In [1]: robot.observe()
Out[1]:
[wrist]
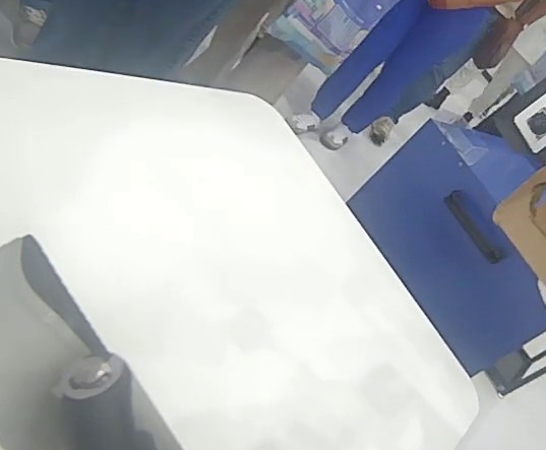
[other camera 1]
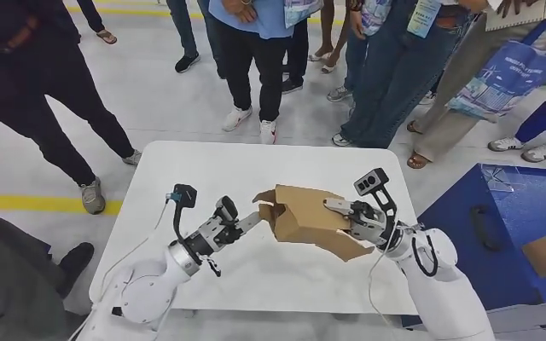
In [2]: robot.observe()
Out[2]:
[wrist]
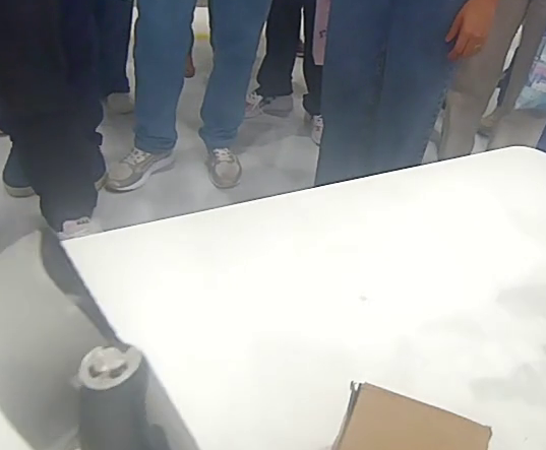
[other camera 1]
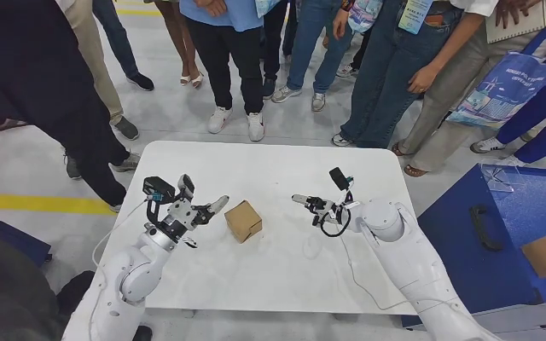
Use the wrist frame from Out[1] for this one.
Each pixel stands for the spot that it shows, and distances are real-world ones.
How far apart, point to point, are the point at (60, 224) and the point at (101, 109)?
Roughly 0.6 feet in a straight line.
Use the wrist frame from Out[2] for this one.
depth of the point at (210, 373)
1.3 feet or so.
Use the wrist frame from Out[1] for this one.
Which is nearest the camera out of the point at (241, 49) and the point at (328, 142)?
Should be the point at (241, 49).
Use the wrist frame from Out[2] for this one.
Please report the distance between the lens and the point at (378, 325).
About 1.4 feet from the camera.
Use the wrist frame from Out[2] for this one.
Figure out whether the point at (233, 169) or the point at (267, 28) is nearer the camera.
It's the point at (233, 169).
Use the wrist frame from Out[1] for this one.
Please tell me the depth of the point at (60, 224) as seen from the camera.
That's 1.5 feet.
